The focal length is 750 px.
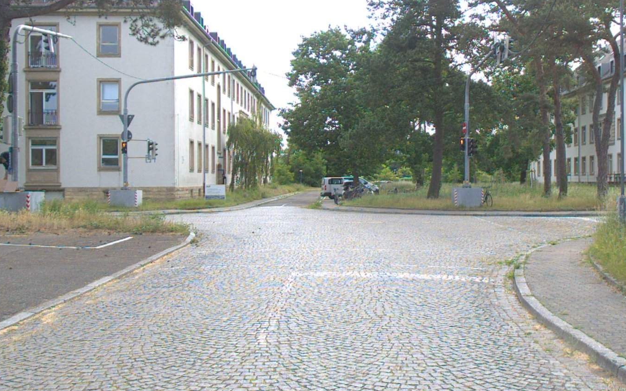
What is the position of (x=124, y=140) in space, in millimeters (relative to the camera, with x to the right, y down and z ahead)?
(-12158, -3418, 49162)

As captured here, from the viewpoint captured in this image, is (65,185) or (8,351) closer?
(8,351)

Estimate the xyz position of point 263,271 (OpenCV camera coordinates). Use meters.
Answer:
(-0.85, 1.25, 13.09)

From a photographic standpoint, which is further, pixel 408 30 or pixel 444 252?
pixel 408 30

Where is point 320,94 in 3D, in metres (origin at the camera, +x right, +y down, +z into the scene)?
(0.58, -7.11, 55.21)

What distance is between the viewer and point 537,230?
77.2ft

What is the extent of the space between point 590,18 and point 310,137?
90.6 feet

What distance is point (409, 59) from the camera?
44.7 m

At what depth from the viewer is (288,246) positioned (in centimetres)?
1778

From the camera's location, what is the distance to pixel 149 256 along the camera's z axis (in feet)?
52.8

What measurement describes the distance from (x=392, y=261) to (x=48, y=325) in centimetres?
691

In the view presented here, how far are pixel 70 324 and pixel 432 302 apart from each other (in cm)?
437

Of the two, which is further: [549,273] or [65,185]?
[65,185]

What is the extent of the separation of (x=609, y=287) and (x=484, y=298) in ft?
5.87

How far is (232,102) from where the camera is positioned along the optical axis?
7331 centimetres

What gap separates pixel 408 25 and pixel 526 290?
32.6 m

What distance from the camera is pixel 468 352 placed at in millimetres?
6892

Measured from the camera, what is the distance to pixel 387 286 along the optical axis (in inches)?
430

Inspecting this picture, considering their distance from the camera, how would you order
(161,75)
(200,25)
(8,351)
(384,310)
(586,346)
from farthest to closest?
(200,25) → (161,75) → (384,310) → (8,351) → (586,346)

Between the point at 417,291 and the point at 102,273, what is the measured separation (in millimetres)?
5814

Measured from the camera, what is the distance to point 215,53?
2480 inches

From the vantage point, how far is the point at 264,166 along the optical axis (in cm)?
6814

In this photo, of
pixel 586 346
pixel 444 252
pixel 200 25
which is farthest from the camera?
pixel 200 25
